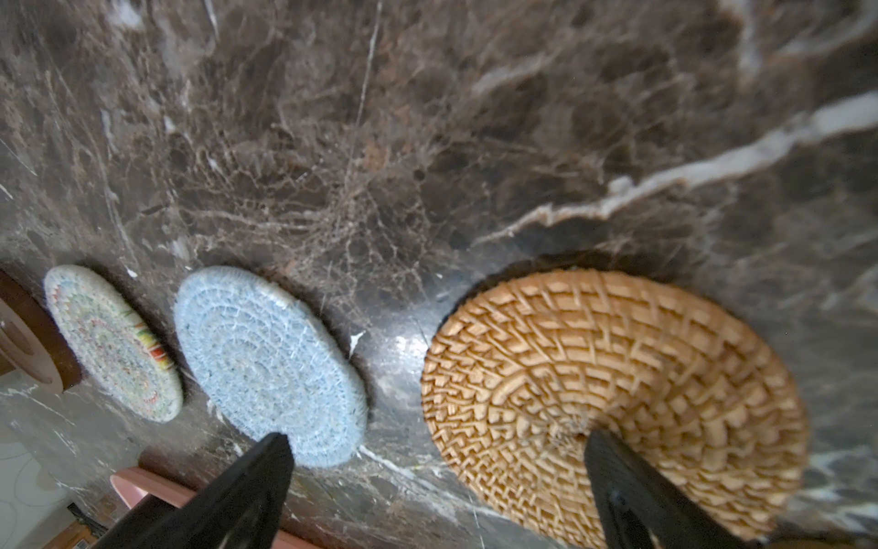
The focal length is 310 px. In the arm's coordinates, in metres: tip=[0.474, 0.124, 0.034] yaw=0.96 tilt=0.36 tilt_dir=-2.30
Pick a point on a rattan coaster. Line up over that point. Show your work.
Rattan coaster: at (617, 380)
Spot straight below the gripper: (455, 406)
Gap right in the image ≈ 0.045 m
Gap up in the image ≈ 0.026 m
Image right, in the arm's axes = (cos(yaw), sin(yaw)) = (cos(0.96), sin(0.96)) = (0.574, 0.819)
Image up, in the arm's axes = (-sin(yaw), cos(yaw)) = (-0.819, 0.574)
Move = gap right × image right + gap up × image up = 0.045 × (0.574, 0.819) + 0.026 × (-0.819, 0.574) = (0.005, 0.052) m
New position = tip + move = (0.474, 0.124) + (0.005, 0.052) = (0.479, 0.176) m
Distance to move = √(0.005² + 0.052²) = 0.052 m
Lined up before moving (within 0.02 m)? 0.052 ≥ 0.02, so no
